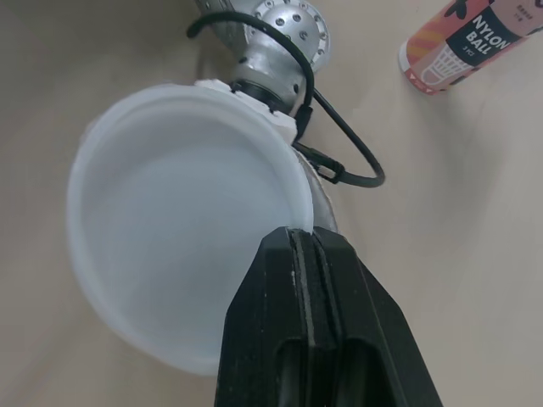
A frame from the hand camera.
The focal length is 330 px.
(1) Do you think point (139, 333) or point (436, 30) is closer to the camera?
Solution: Point (139, 333) is the nearer one.
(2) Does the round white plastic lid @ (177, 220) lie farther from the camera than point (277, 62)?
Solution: No.
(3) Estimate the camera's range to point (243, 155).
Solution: Close to 10.7 centimeters.
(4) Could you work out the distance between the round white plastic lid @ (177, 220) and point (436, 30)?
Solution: Approximately 30.8 centimeters.
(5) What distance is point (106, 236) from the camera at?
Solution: Its depth is about 10.4 centimeters.
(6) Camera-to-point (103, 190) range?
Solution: I'd estimate 10.2 centimeters.
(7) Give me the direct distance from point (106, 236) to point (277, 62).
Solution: ~15.1 centimeters
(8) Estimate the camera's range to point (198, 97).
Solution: Its depth is about 9.7 centimeters.
